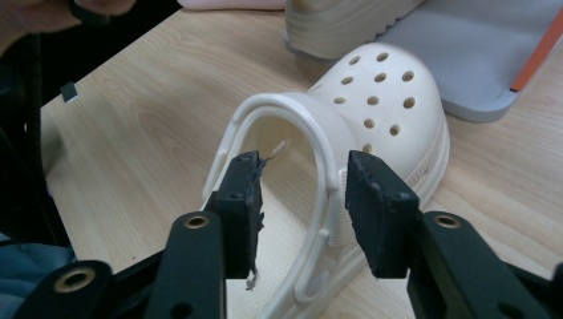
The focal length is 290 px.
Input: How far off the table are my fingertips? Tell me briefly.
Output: I'd estimate 108 millimeters.
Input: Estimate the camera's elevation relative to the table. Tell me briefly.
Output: The camera is at 203 millimeters.
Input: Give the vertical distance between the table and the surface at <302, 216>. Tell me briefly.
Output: It's 0 millimeters up.
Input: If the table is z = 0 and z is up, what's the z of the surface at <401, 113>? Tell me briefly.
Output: Its height is 58 millimeters.
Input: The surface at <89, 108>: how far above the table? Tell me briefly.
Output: It's 0 millimeters up.
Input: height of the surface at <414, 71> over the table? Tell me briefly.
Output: It's 62 millimeters up.
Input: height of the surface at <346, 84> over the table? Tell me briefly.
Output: Its height is 64 millimeters.
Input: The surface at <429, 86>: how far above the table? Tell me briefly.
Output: Its height is 56 millimeters.
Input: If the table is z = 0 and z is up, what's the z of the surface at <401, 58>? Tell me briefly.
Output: It's 64 millimeters up.
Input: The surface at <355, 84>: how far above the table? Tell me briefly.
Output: It's 64 millimeters up.
